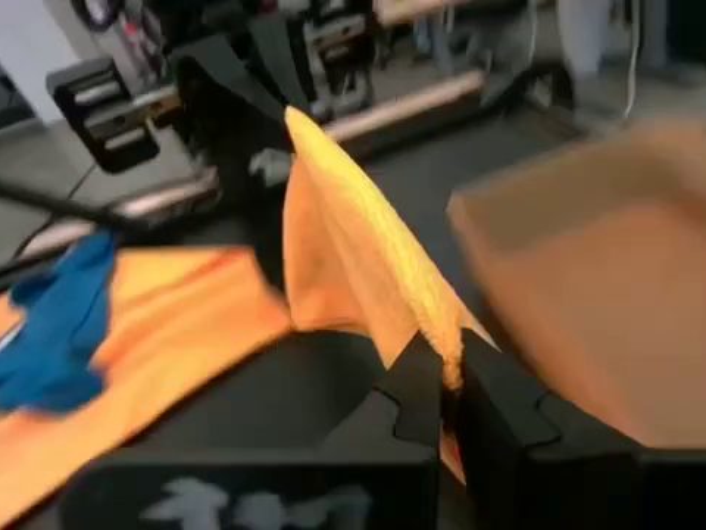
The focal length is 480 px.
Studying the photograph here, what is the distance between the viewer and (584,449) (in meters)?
0.054

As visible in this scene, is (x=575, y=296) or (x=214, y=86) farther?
(x=575, y=296)

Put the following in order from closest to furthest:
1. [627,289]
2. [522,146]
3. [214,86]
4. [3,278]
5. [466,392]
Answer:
[466,392], [214,86], [627,289], [522,146], [3,278]

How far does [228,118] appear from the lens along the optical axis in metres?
0.271

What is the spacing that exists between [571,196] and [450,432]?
1.027 ft

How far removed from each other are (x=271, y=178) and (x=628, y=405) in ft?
1.533

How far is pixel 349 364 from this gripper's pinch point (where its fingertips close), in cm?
23.3

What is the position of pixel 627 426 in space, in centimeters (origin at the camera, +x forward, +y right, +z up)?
(19.0, 11.6, -6.8)

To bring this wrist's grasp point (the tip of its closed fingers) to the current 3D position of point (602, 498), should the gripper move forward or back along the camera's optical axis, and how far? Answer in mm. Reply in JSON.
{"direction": "back", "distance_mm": 68}

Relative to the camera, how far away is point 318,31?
0.977ft

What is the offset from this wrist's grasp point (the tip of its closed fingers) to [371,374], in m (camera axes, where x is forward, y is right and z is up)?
(0.213, -0.008, -0.054)

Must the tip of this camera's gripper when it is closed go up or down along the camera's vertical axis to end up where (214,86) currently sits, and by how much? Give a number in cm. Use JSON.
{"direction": "up", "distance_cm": 11.2}

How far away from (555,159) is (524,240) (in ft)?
0.211

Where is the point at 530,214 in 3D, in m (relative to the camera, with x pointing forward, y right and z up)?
(0.353, 0.136, 0.039)

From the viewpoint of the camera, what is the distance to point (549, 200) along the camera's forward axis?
13.83 inches

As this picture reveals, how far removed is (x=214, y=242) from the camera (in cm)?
54.8

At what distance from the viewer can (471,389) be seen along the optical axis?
0.264 ft

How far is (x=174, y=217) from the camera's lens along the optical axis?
59.0 centimetres

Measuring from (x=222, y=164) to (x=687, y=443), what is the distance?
532 mm

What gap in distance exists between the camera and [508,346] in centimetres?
29.7

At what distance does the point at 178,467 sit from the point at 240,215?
55.9cm

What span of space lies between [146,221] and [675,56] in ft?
9.104

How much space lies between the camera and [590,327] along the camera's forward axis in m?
0.285

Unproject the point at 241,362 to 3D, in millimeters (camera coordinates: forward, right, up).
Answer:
(371, -83, -74)

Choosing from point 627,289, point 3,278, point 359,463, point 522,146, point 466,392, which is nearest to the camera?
point 359,463

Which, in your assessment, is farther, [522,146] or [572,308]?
[522,146]
